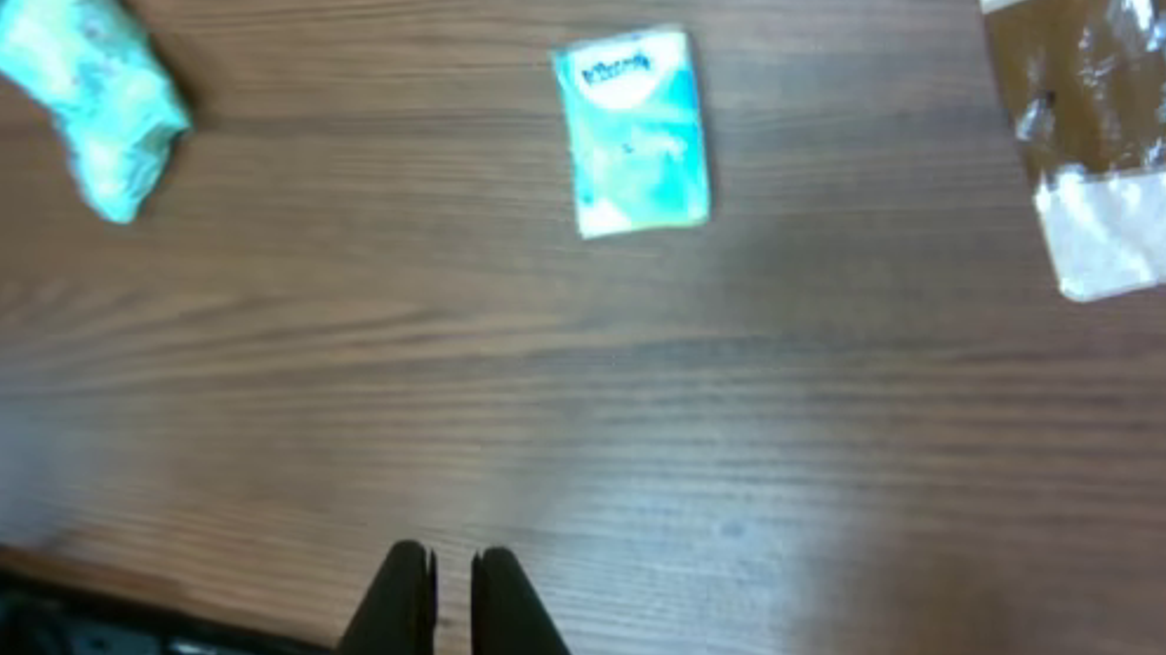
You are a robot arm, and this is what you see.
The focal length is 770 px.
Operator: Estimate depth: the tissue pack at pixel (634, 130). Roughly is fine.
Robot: 29 centimeters
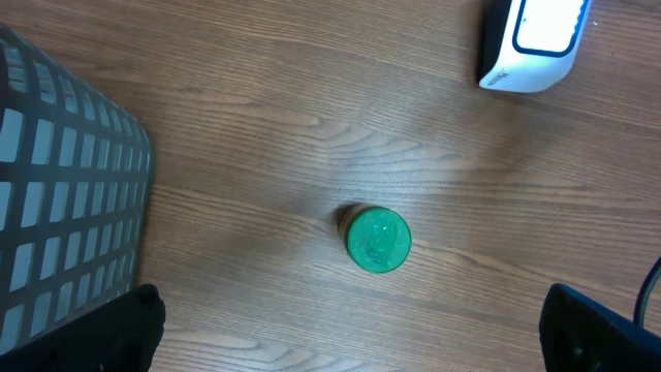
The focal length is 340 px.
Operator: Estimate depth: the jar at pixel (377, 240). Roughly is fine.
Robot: 33 centimeters
